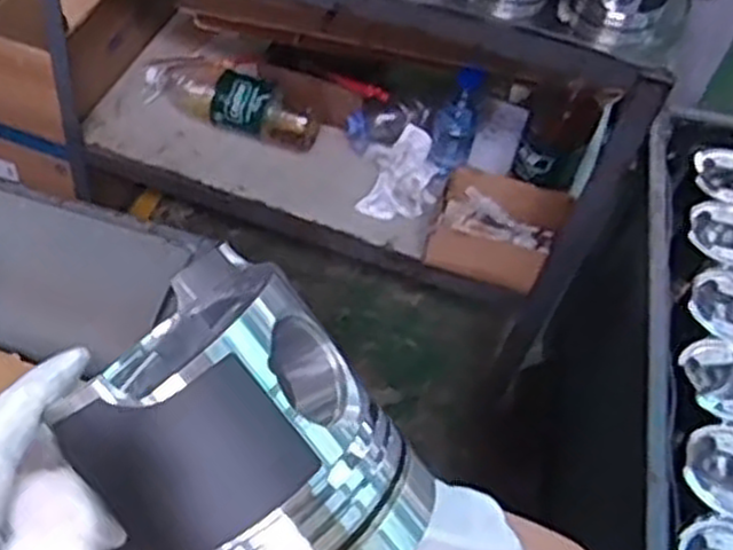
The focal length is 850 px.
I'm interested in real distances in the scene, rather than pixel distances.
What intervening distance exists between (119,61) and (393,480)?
1414 millimetres

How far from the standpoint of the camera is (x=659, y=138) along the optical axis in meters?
1.159

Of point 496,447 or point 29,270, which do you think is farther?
point 496,447

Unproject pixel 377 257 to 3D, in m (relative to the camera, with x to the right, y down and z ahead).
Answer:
(0.012, -0.029, 1.420)

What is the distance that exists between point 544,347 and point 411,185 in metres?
0.358

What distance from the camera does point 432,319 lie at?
1.777m

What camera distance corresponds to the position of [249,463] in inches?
10.69

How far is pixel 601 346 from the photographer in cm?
139.8

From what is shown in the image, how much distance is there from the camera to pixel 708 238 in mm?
1111

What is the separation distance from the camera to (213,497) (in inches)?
10.57

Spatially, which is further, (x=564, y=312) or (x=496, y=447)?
(x=496, y=447)

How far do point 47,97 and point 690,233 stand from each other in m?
1.028

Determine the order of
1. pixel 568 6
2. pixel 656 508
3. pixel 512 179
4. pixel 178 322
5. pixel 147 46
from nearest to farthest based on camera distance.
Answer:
pixel 178 322
pixel 656 508
pixel 568 6
pixel 512 179
pixel 147 46

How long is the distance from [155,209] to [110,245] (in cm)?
92.9

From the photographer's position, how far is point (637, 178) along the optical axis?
3.859 ft

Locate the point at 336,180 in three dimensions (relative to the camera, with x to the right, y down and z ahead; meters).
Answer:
(-0.056, -0.160, 1.463)

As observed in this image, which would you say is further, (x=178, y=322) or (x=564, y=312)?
(x=564, y=312)

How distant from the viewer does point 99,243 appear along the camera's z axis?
38.31 inches

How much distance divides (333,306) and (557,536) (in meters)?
1.432

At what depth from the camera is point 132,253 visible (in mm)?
973

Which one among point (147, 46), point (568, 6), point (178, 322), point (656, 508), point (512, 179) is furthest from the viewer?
point (147, 46)

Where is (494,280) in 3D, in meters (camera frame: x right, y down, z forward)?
(0.186, 0.008, 1.362)

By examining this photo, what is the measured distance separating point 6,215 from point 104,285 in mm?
151
